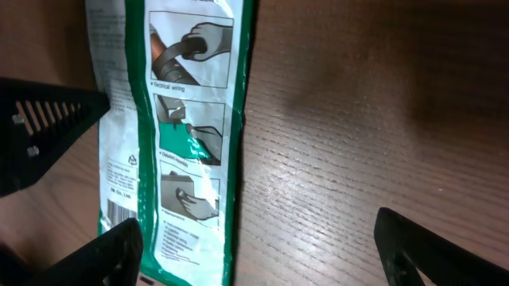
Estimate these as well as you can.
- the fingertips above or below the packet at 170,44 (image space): below
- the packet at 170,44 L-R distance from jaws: 5.1 centimetres to the left
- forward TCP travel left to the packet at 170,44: 9.7 centimetres
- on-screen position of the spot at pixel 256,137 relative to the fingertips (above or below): above
